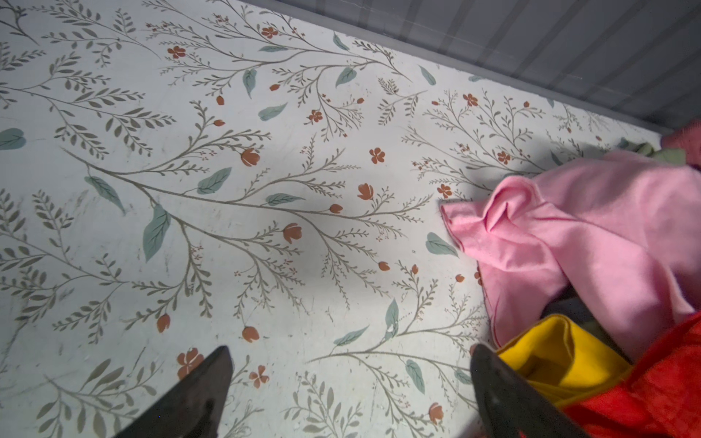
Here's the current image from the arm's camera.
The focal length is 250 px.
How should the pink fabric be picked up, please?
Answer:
Pinch a loose fold and lift gently.
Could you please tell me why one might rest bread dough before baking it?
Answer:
To let it rise and relax the gluten.
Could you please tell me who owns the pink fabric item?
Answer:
I'm sorry, but I can't tell who owns it from the photo.
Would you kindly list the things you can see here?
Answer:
I can see a pile of pink, yellow, red and dark fabric items on a white surface with a floral pattern, a grey ridged surface behind it, and two blurry dark gripper fingers.
Work out which of pixel x=615, y=72 and the light pink garment @ x=588, y=234 is closer to the camera.
Answer:
light pink garment @ x=588, y=234
please estimate depth for pixel x=533, y=141
Answer in centimeters. Leave out the unit.
Answer:
28.8
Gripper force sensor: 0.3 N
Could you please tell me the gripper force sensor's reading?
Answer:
The gripper force sensor reads 0.3 N.
How far off is pixel x=510, y=317 from whoever took this picture in centimeters? Leave out the unit.
Answer:
20.3
